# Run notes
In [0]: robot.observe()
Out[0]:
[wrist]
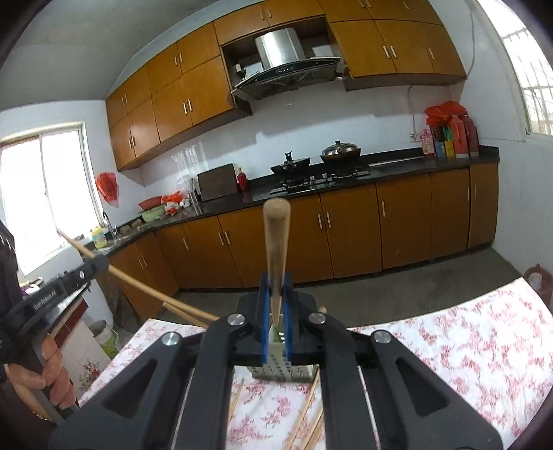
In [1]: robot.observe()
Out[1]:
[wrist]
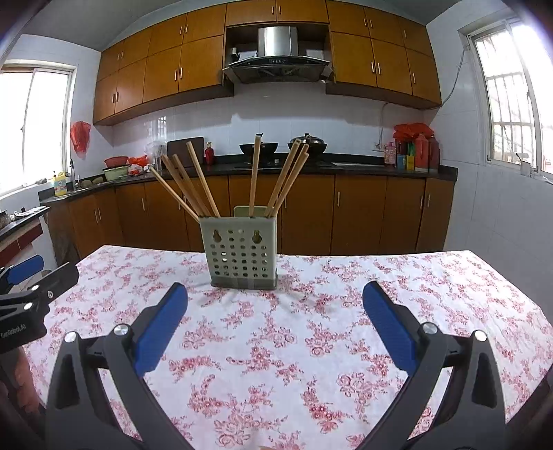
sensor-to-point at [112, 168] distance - 171cm
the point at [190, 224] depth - 158cm
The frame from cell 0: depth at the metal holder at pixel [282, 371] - 32cm
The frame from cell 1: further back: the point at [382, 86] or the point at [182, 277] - the point at [382, 86]
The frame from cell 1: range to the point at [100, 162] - 175cm
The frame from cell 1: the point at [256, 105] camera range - 177cm
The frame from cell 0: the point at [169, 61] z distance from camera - 134cm
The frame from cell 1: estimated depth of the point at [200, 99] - 170cm
